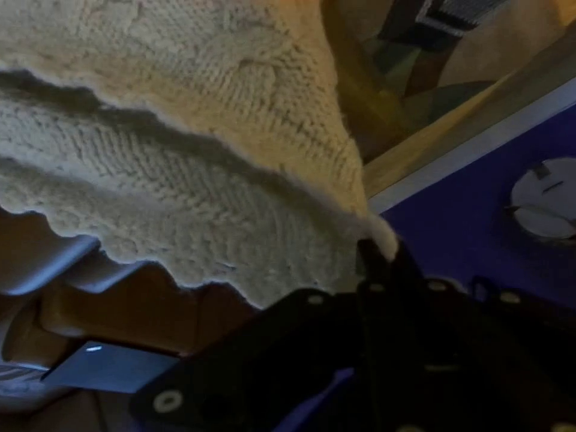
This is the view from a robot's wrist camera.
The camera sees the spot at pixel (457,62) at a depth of 4.7 feet.
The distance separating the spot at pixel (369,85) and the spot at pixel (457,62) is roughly 3.4 feet.
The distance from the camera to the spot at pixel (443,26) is 4.2 feet.
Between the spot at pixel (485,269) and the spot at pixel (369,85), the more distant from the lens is the spot at pixel (485,269).
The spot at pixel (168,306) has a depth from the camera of 4.7 feet.
